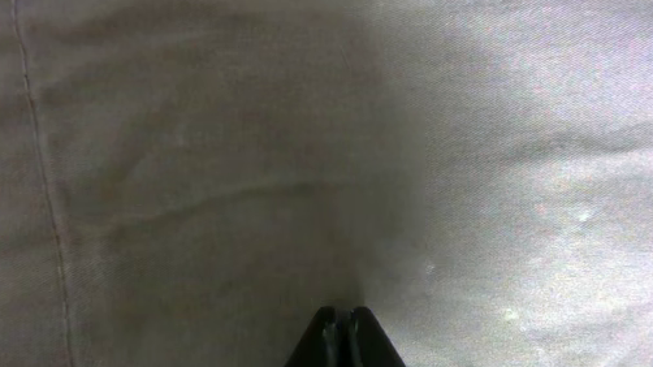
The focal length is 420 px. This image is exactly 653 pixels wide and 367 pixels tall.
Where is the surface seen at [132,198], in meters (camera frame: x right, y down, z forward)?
(-0.044, 0.003, 0.097)

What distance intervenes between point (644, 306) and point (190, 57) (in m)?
0.14

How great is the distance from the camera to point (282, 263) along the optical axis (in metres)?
0.10

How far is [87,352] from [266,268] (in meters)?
0.04

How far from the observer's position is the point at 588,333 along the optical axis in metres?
0.11

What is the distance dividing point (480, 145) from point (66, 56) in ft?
0.33

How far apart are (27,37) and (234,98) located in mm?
44

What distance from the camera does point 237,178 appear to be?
0.10 m

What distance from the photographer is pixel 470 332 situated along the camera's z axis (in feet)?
0.34

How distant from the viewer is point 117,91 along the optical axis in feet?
0.31

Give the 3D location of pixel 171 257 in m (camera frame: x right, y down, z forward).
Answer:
(-0.035, 0.017, 0.097)

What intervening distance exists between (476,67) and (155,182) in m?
0.09

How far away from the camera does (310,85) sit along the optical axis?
0.10m

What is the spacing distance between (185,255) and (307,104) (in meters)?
0.04

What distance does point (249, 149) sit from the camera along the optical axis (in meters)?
0.10

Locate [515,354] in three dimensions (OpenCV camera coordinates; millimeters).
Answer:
(48, 44, 106)

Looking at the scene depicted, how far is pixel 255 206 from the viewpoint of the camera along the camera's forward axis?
99 mm

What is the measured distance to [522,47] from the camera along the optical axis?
110mm
